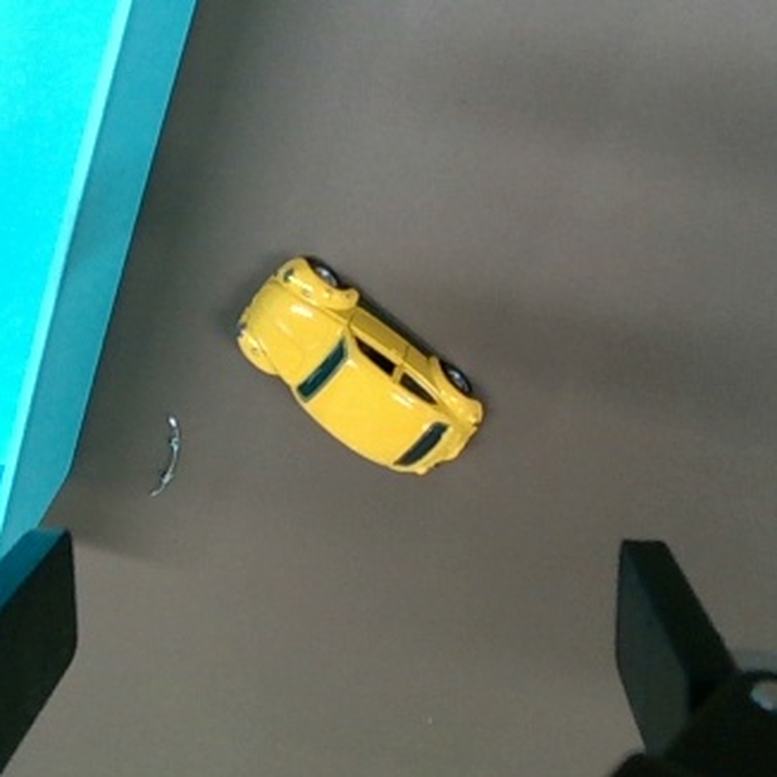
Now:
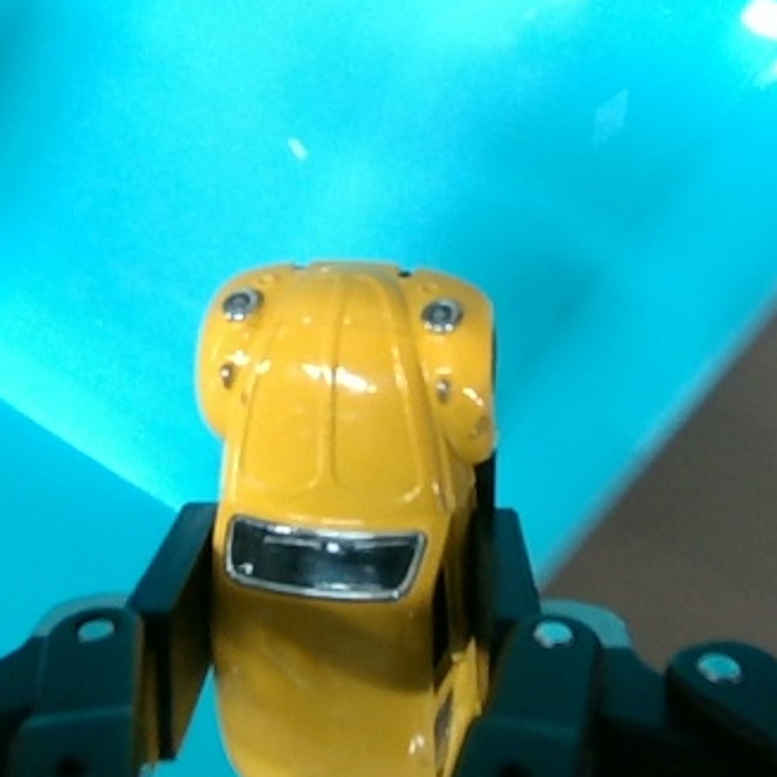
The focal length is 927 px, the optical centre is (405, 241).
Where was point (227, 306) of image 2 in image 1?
moved
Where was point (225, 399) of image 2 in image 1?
moved
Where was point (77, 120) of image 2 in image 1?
out of view
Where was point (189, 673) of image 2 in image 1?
on the gripper
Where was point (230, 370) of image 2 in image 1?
moved
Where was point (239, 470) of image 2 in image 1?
moved
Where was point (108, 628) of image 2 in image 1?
on the gripper
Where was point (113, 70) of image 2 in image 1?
out of view
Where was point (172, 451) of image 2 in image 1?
out of view
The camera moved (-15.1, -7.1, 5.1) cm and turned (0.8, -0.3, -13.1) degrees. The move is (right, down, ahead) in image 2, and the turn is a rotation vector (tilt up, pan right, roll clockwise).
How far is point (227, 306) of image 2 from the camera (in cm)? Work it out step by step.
Match in image 1: it moved, so can't triangulate
Estimated depth ≈ 15.0 cm
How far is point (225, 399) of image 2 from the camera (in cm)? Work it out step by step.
Match in image 1: it moved, so can't triangulate
Estimated depth ≈ 14.6 cm
